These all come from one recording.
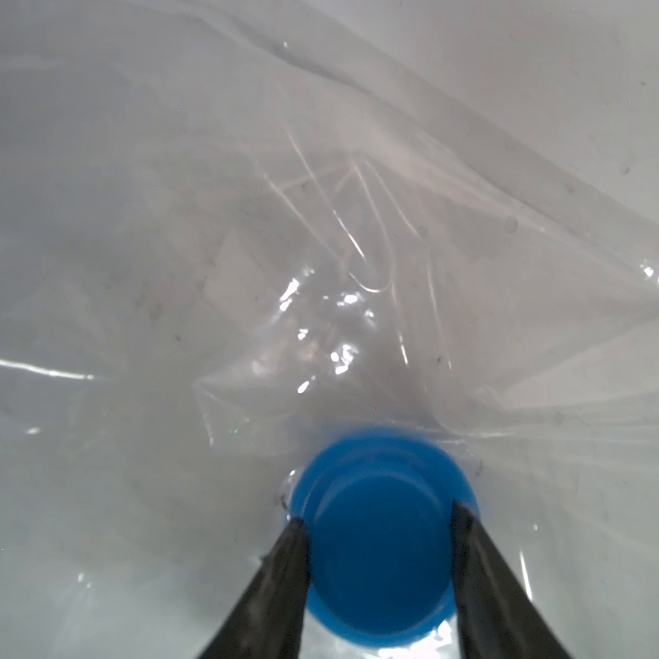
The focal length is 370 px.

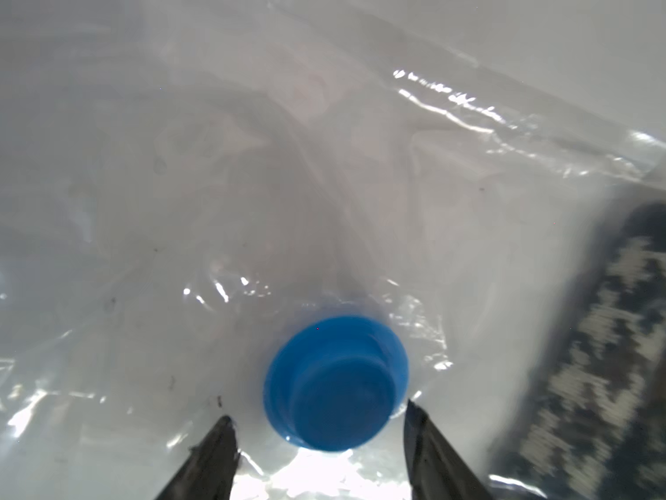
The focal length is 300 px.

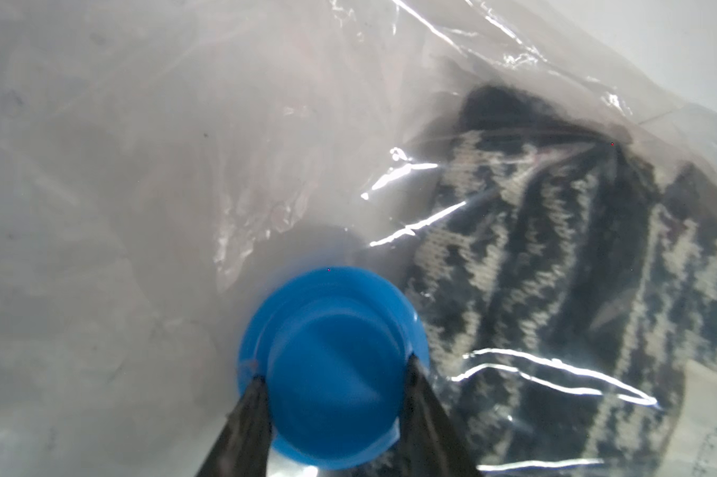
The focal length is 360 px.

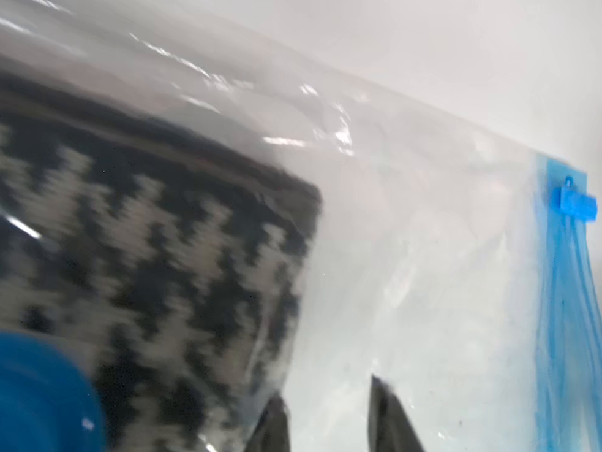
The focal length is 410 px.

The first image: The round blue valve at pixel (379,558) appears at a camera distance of 8.7 cm.
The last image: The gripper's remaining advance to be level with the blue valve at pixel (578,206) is 14.6 cm.
